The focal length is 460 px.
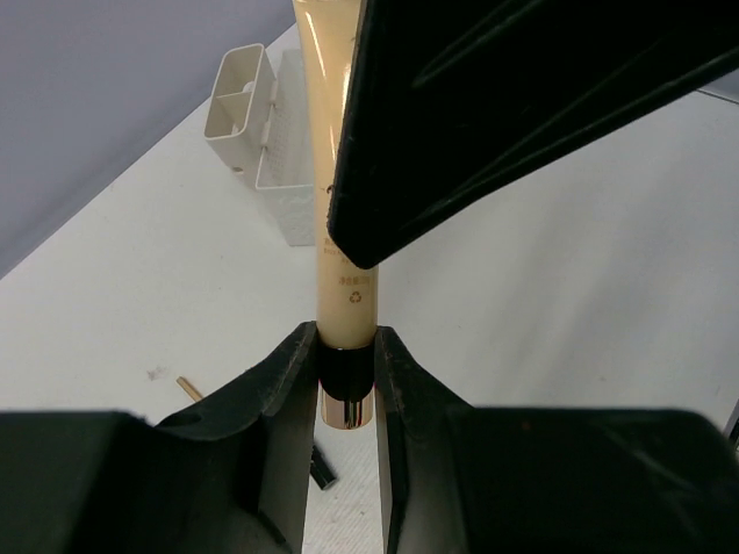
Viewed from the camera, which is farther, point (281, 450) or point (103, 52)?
point (103, 52)

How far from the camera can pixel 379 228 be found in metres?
0.090

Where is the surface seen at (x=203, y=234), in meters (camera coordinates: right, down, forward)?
(-0.192, -0.050, 0.526)

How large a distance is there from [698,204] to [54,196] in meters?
0.744

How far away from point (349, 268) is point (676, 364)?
38.6cm

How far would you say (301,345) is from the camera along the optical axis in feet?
0.400

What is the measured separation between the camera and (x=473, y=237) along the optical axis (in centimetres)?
47.4

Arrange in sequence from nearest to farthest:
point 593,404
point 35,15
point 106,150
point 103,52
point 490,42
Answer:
1. point 490,42
2. point 593,404
3. point 35,15
4. point 103,52
5. point 106,150

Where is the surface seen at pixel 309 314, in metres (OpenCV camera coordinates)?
(-0.060, 0.038, 0.458)

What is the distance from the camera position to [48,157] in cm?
54.3

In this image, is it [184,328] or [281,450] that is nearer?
[281,450]

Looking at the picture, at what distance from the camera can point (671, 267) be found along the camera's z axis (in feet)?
1.407

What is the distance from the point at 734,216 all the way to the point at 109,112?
28.29 inches

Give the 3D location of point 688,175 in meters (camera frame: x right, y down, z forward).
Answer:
(0.333, -0.106, 0.474)

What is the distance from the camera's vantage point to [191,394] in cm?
42.9

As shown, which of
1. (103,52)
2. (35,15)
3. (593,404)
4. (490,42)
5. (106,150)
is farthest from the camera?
(106,150)

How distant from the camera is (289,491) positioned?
3.87 inches

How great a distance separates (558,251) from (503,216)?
2.61 inches

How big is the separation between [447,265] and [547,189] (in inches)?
5.56

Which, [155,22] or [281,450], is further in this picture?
[155,22]

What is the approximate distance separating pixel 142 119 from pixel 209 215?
20.0 cm

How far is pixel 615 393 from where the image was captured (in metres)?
0.383

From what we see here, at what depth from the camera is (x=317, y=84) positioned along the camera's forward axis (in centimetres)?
11.4
